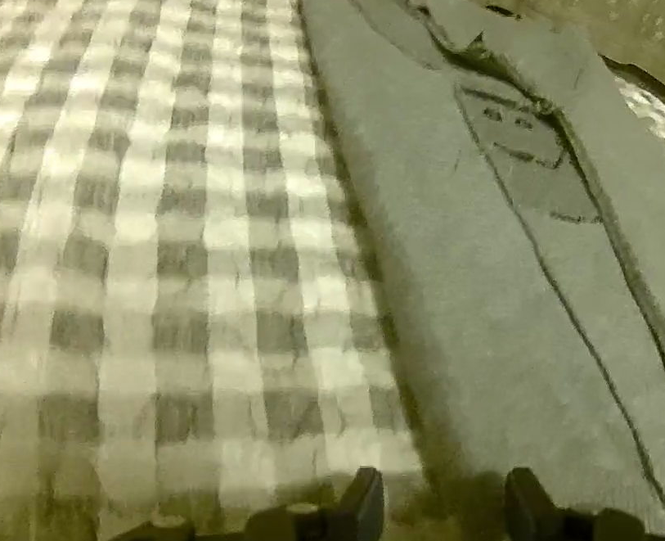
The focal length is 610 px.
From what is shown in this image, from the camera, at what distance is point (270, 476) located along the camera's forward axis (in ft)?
0.562

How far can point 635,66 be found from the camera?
6.929 feet

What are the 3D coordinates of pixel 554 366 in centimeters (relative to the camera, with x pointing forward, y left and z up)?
(22.0, -8.4, -3.6)

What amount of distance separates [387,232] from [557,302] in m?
0.080

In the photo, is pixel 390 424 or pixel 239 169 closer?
pixel 390 424

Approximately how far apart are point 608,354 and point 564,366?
33mm

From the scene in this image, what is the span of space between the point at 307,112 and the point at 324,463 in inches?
7.63

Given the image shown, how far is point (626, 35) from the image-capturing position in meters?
1.922

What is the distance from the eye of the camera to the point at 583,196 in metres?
0.329

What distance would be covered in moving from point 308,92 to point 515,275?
155mm

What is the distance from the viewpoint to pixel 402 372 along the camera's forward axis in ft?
0.693

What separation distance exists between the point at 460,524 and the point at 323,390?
0.061 m

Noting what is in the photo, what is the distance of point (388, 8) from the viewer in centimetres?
42.3

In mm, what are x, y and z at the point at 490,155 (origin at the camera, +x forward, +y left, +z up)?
(324, -84, 64)

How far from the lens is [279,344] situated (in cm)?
20.6

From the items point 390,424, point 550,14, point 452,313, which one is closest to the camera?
point 390,424

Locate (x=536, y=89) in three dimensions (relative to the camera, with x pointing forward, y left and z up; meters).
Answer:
(0.383, -0.132, 0.124)

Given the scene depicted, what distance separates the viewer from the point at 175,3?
0.357 meters

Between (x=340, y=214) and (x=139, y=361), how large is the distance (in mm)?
113

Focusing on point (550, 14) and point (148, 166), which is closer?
point (148, 166)

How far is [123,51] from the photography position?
29.9 cm

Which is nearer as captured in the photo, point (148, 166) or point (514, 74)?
point (148, 166)

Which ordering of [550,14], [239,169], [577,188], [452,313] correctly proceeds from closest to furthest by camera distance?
1. [452,313]
2. [239,169]
3. [577,188]
4. [550,14]
